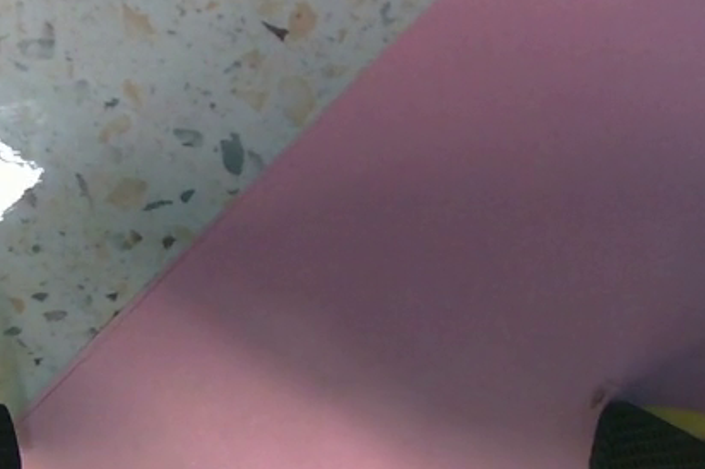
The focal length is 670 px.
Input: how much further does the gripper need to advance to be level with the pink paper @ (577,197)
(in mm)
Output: Approx. 5 mm
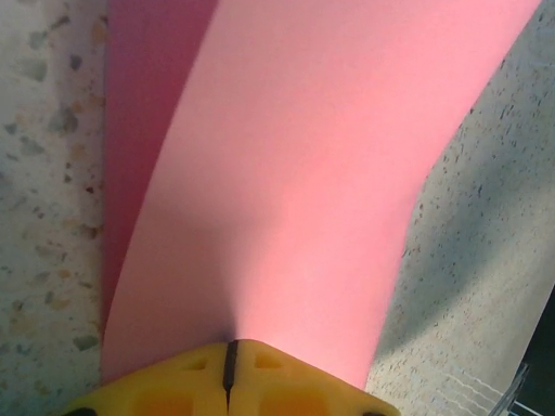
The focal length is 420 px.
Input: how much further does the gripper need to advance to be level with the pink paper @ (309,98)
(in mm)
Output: Approx. 19 mm
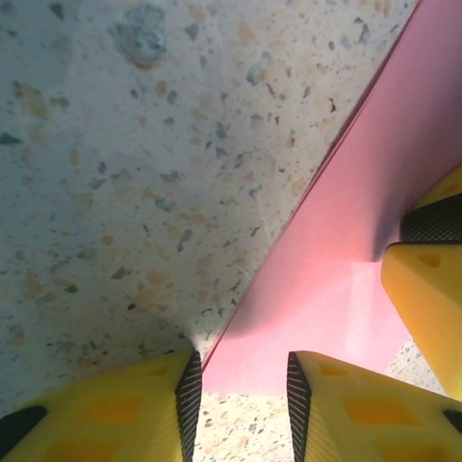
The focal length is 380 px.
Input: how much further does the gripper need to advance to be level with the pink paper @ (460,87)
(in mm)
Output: Approx. 44 mm
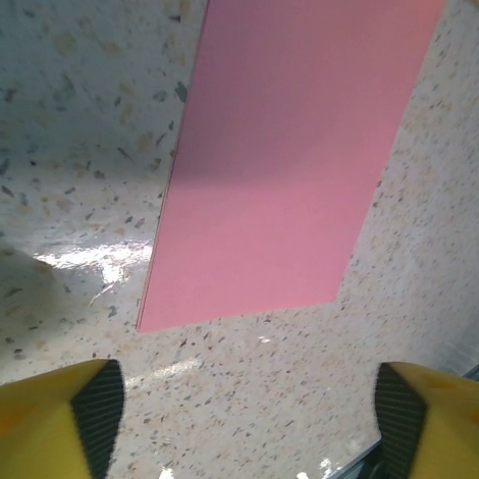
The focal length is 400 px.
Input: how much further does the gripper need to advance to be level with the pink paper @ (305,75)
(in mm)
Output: Approx. 59 mm
